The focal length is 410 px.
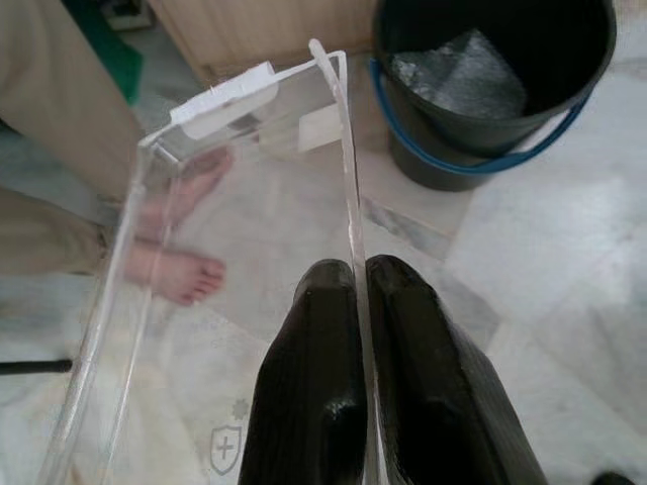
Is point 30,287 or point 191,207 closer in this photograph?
point 191,207

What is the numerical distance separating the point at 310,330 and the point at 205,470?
7.9cm

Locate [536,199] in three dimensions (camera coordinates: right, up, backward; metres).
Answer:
(0.356, 0.069, -0.699)

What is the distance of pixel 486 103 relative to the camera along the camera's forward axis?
0.647m

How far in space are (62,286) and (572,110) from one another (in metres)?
0.970

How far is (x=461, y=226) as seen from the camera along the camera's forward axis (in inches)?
27.71

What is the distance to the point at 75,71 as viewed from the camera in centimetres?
46.1

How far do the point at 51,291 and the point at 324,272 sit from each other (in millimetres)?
974

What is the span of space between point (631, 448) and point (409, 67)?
66.0 centimetres

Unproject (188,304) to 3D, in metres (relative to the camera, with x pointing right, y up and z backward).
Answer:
(-0.052, -0.024, -0.152)

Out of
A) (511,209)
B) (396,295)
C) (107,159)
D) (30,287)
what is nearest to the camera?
(396,295)

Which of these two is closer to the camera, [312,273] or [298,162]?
[312,273]

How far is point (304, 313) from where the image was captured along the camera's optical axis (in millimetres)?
68

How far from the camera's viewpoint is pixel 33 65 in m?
0.423

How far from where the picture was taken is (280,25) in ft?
2.368

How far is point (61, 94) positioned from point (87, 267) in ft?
1.126

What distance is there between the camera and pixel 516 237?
2.254 ft

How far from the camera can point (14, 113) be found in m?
0.455

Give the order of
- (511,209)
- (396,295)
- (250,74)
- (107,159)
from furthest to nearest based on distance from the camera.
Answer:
(511,209) > (107,159) > (250,74) > (396,295)

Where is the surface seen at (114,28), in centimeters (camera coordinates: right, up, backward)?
(-45.6, 45.0, -86.8)

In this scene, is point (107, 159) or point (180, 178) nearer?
point (180, 178)

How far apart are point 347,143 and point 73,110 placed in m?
0.490

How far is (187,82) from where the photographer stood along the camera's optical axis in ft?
2.794
